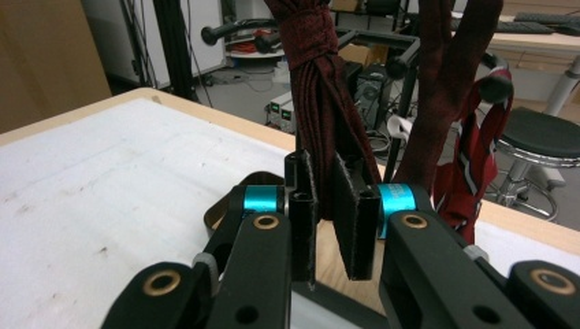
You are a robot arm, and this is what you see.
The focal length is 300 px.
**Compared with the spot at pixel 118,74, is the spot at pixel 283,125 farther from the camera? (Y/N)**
N.

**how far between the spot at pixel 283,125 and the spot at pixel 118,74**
1.220 meters.

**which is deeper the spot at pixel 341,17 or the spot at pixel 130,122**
The spot at pixel 341,17.

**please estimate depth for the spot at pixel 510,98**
0.141 meters.

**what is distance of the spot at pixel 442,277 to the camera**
0.052 meters.

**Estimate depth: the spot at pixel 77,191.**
0.349 meters.

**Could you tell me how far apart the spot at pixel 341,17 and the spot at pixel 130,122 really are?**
2.634 meters.

